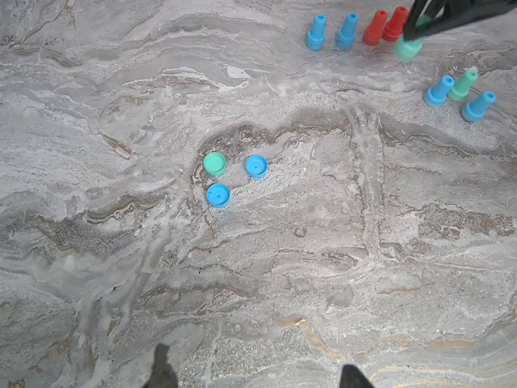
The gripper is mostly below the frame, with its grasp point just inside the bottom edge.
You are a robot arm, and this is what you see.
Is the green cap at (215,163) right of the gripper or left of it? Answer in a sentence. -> Relative to my fingers, the green cap at (215,163) is on my left.
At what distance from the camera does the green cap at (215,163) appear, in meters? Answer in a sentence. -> The camera sees the green cap at (215,163) at a depth of 0.340 m.
